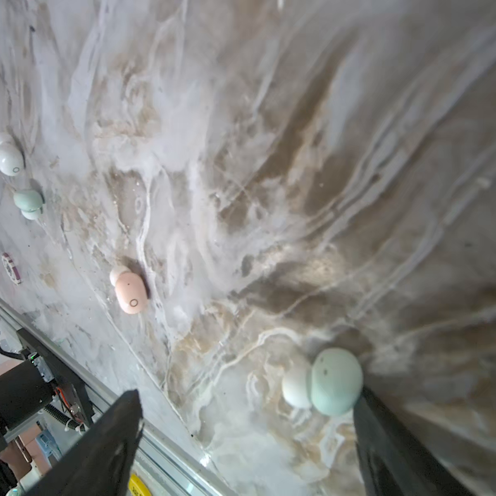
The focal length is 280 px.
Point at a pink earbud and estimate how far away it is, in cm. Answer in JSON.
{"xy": [130, 286], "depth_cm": 14.9}
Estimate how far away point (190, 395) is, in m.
0.172
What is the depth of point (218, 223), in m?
0.109
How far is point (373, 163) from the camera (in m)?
0.070
